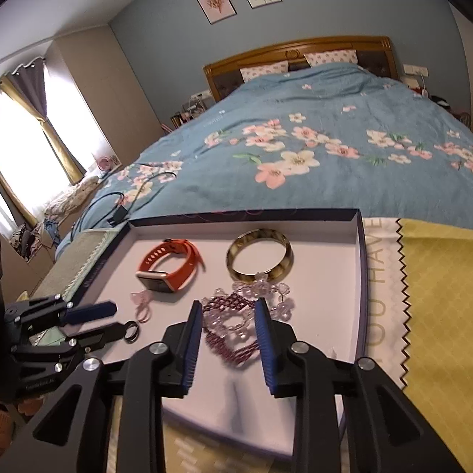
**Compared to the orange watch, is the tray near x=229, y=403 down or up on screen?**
down

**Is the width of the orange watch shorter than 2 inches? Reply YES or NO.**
NO

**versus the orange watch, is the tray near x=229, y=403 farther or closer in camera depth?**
closer

